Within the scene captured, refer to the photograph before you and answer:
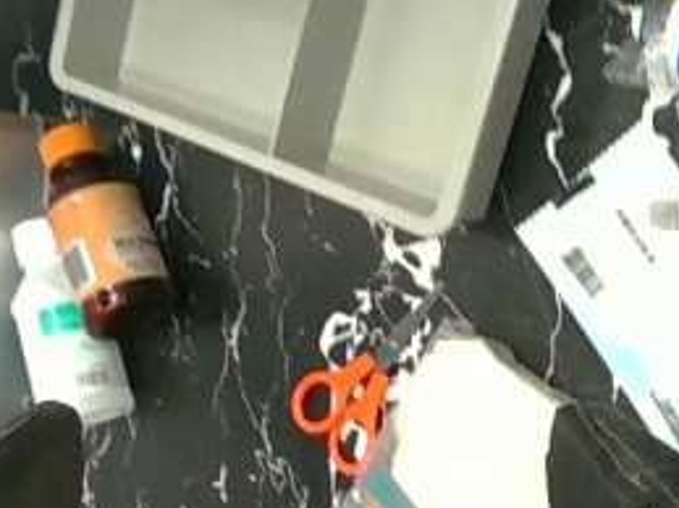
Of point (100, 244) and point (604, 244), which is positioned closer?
point (604, 244)

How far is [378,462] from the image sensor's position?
405 mm

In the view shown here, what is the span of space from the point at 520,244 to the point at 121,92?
0.213 meters

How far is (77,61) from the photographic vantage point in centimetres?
48.7

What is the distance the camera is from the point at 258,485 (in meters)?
0.453

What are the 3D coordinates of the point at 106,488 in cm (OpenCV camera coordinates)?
(-11.8, 11.9, 51.9)

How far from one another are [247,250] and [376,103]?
92 millimetres

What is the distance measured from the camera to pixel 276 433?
446 mm

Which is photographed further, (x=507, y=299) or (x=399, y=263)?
(x=399, y=263)

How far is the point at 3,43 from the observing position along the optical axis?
1.866 ft

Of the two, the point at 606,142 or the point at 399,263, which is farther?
the point at 399,263

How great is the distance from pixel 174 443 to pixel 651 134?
0.879 feet

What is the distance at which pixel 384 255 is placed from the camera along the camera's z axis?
40.9cm

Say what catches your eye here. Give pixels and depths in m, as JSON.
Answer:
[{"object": "amber bottle", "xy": [100, 221], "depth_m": 0.460}]

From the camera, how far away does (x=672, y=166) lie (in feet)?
1.089

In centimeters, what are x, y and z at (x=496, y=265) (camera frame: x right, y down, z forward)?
(5.8, 0.5, 37.6)

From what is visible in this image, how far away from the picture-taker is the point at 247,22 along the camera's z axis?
0.450 meters

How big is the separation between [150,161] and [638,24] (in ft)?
0.801
